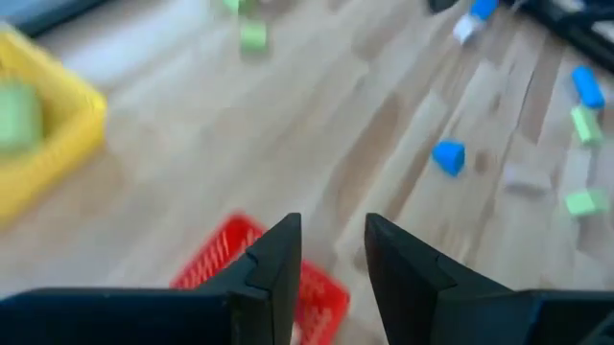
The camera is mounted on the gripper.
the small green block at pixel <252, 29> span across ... 3.1 cm
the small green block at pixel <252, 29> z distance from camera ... 38.1 cm
